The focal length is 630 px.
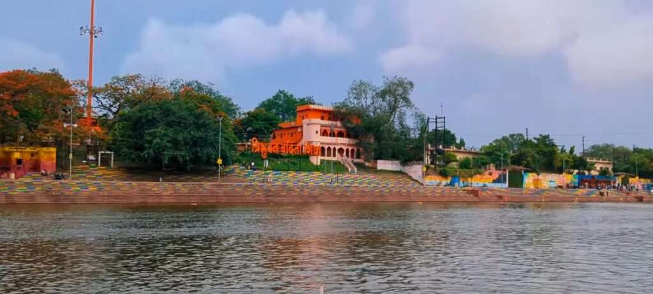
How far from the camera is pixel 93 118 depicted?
65.8m

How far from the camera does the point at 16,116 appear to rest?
5400cm

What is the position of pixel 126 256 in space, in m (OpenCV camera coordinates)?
(-5.89, 3.23, 18.47)

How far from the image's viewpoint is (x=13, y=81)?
54406 millimetres

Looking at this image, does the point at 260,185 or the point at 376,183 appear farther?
the point at 376,183

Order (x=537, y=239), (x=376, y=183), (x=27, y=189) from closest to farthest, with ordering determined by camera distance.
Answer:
(x=537, y=239), (x=27, y=189), (x=376, y=183)

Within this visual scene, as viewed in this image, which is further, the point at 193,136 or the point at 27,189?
the point at 193,136

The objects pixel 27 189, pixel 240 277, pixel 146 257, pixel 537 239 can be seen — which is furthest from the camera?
pixel 27 189

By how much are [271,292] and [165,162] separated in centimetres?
4675

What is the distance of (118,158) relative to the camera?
6325 cm

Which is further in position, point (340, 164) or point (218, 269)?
point (340, 164)

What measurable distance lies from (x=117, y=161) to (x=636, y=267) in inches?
2156

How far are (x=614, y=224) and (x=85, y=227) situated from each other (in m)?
27.5

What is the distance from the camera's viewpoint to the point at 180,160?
58219 mm

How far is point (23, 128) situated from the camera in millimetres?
55000

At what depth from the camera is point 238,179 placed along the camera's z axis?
63281mm

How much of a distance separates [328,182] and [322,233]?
4242 centimetres

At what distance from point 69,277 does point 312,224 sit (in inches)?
655

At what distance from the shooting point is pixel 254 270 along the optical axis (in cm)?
1603

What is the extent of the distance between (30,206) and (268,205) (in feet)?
56.6

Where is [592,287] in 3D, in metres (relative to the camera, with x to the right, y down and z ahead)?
(6.13, 3.23, 14.44)

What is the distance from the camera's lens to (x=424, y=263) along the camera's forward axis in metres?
17.7

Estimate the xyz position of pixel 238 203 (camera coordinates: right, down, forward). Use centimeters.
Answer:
(-718, 465, 5131)
